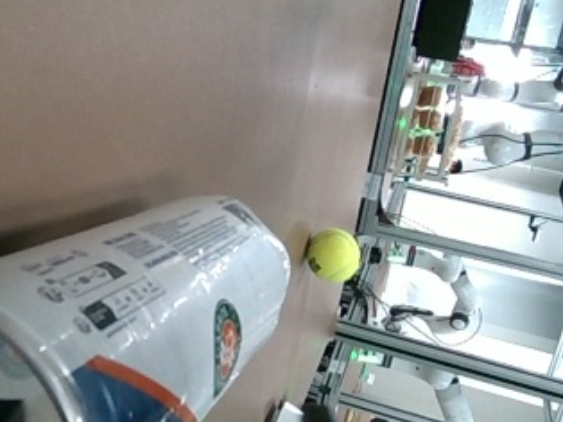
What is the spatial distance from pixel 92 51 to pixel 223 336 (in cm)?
10.8

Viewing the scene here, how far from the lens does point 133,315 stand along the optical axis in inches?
6.69

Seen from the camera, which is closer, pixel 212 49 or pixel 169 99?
pixel 169 99

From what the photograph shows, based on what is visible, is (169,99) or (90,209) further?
(169,99)

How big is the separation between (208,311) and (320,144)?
605mm

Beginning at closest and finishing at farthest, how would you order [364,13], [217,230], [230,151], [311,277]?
[217,230] → [230,151] → [364,13] → [311,277]

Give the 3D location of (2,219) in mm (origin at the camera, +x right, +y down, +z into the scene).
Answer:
(-85, 3, 205)

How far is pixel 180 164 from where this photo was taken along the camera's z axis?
351 mm

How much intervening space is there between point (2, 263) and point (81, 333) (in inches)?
1.13

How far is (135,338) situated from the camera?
16.4cm

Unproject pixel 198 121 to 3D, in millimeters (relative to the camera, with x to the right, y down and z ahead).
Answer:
(-44, -47, 362)

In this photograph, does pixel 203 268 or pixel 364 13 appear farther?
pixel 364 13

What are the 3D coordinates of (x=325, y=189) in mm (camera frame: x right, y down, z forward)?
(55, -28, 919)

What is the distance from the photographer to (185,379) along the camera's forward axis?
18.1cm

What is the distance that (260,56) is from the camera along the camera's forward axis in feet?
1.511

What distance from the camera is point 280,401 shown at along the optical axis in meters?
0.987

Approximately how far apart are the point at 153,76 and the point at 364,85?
82.5 centimetres

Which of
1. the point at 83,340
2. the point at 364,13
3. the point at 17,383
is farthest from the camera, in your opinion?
the point at 364,13

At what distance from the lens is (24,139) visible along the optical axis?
0.206 m

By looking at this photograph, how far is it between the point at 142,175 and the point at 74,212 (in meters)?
0.060

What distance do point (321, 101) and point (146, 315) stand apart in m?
0.590

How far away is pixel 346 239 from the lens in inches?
34.96

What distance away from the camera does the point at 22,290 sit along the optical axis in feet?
0.487
